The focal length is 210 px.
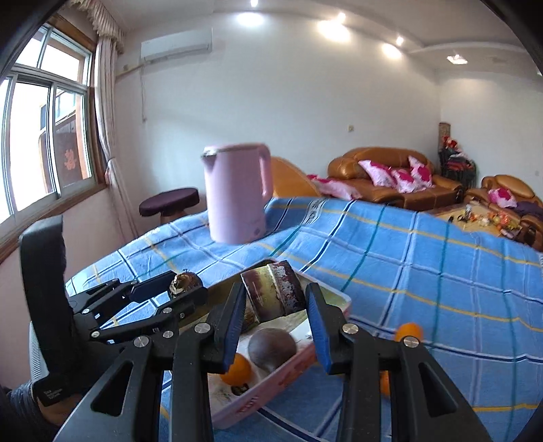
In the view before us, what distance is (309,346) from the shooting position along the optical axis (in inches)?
6.65

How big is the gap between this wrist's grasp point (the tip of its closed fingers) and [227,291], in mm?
168

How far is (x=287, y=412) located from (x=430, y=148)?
4391 mm

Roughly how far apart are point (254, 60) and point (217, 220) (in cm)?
236.0

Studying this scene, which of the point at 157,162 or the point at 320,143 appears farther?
the point at 320,143

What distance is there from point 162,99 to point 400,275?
249.6cm

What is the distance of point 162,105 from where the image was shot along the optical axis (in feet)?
5.589

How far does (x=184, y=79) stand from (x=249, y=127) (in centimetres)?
98.1

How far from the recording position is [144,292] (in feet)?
0.544

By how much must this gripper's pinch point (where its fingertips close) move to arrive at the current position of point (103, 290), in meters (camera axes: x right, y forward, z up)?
(-0.165, 0.017, -0.018)

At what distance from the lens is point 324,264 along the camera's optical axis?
36.1 cm

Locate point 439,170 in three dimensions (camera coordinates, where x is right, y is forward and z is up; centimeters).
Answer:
(312.2, 287.0, 120.3)

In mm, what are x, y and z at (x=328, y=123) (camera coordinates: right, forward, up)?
(679, 2296, 1391)

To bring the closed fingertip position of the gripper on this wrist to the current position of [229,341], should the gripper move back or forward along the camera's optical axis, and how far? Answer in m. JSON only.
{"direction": "back", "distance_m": 0.055}

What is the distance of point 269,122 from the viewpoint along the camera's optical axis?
6.972 feet

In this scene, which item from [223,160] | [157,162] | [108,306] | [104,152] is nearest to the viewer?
[108,306]

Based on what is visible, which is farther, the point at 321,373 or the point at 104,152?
the point at 104,152

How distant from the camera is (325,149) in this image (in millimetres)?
2422

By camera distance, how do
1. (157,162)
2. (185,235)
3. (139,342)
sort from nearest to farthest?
1. (139,342)
2. (185,235)
3. (157,162)

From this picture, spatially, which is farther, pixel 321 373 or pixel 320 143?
pixel 320 143

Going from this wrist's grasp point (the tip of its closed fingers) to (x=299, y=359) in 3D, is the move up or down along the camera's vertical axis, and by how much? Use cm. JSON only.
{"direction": "down", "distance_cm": 7.7}

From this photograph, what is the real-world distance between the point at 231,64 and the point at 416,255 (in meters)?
2.501

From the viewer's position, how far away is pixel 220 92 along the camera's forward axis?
1840 millimetres

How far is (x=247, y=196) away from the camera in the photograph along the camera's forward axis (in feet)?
1.418

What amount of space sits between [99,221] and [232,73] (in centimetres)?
206.4

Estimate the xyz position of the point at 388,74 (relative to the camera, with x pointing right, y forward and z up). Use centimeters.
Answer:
(180.2, 217.7, 249.5)

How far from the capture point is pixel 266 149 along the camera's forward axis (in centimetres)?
48.8
